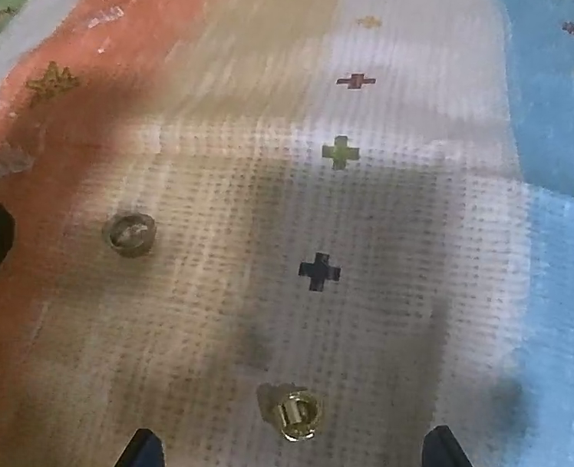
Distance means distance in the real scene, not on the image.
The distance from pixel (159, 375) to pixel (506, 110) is 21.6 cm.
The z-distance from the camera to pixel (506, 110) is 23.1 cm.
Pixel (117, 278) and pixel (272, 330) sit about 7.5 cm from each other.
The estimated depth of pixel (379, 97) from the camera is 23.6 cm.
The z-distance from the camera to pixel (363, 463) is 15.1 cm.
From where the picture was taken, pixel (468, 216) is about 19.0 cm away.
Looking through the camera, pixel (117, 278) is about 20.0 cm away.
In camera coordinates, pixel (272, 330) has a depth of 18.1 cm.
